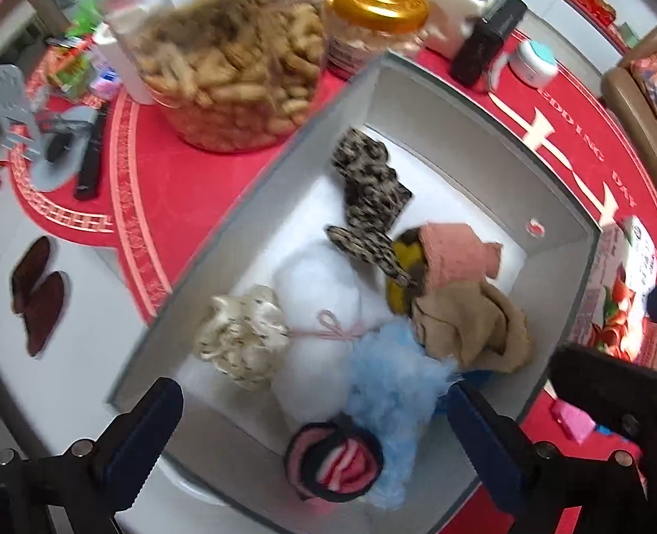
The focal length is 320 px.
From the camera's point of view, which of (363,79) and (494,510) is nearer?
(363,79)

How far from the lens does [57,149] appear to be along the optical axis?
1.074ft

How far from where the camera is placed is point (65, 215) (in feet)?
1.057

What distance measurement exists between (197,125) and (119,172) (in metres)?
0.111

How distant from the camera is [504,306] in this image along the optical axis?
18.3 cm

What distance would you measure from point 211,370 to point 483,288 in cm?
21.4

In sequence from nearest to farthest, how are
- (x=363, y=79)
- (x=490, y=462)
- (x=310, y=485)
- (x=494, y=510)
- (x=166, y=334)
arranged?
(x=490, y=462), (x=310, y=485), (x=166, y=334), (x=363, y=79), (x=494, y=510)

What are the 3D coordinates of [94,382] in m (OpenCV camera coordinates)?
(-0.596, 0.285, 0.610)

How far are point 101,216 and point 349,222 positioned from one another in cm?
32.2

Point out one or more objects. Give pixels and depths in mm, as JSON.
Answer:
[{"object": "cream dotted scrunchie", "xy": [243, 337], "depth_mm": 194}, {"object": "grey box", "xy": [562, 267], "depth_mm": 202}, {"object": "leopard bow", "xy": [367, 185], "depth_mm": 210}, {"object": "tan cloth", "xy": [470, 329], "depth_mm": 181}]

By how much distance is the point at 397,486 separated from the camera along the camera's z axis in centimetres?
17.5

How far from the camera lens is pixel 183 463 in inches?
5.27

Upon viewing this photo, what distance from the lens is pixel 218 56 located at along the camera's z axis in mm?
178

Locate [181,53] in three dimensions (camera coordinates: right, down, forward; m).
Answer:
(-0.097, -0.149, 0.164)

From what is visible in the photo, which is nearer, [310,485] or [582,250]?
[310,485]

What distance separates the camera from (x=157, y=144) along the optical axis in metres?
0.262

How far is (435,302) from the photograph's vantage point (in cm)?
20.7

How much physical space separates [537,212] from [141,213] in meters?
0.339
